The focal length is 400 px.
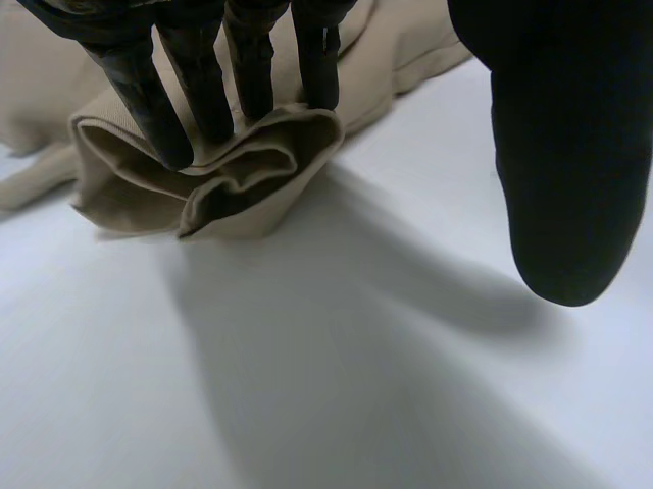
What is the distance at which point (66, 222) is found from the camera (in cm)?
41.1

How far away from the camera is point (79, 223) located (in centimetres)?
40.8
